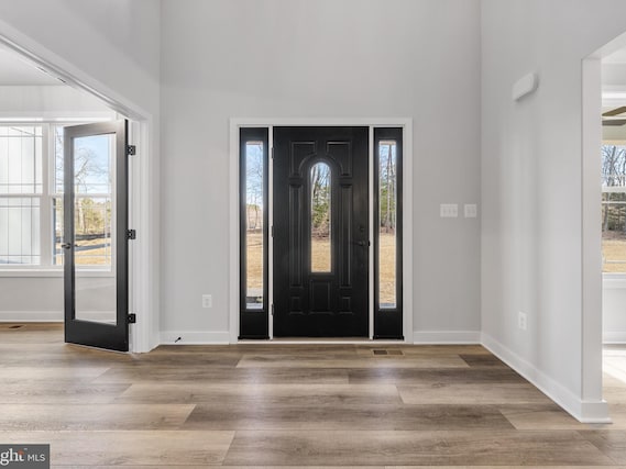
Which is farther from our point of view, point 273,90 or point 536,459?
point 273,90

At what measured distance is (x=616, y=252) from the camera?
4030 millimetres

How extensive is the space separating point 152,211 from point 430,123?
2.74 m

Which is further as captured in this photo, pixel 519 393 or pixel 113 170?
pixel 113 170

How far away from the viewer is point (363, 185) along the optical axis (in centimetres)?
397

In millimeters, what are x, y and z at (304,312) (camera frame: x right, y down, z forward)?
(-84, 772, 4040)

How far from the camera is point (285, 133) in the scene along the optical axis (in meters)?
3.99

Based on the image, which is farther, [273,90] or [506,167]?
[273,90]

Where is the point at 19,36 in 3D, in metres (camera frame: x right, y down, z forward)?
(-1.48, -1.00, 2.11)

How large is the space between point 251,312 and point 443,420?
2.20 metres

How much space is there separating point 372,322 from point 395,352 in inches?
16.6

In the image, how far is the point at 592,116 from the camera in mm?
2288

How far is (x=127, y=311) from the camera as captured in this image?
12.2 ft

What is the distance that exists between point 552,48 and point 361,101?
1.70 m

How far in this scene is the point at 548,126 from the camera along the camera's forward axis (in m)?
2.67

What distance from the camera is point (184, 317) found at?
157 inches

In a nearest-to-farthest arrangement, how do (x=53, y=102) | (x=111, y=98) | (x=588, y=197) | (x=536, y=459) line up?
(x=536, y=459), (x=588, y=197), (x=111, y=98), (x=53, y=102)

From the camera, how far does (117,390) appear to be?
284 cm

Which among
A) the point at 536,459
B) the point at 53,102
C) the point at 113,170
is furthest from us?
the point at 53,102

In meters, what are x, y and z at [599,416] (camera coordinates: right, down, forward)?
(1.65, 1.05, 2.30)

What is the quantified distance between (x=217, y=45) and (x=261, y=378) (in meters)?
3.06

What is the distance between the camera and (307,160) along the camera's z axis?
157 inches

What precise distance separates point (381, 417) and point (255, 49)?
3378 millimetres
